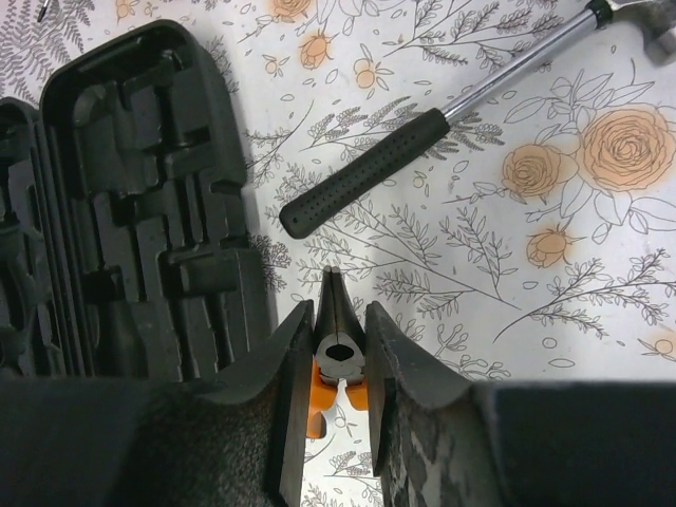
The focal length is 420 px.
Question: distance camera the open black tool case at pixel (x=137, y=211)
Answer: Around 28.5cm.

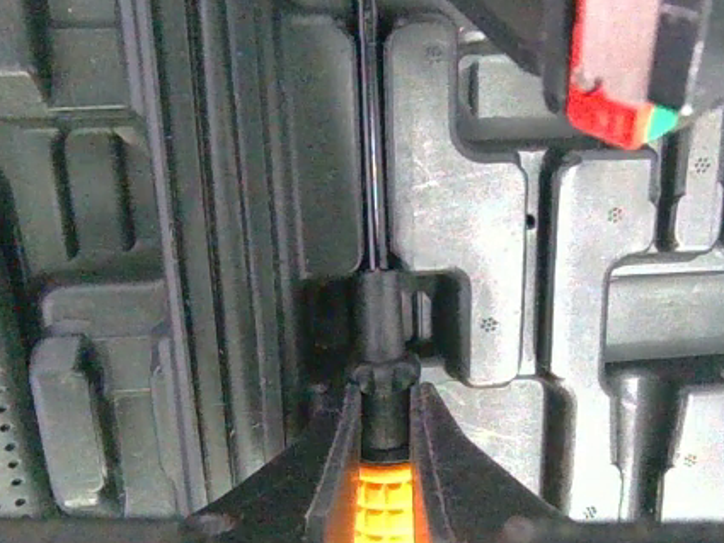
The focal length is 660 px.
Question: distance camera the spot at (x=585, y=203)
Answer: Around 13.9cm.

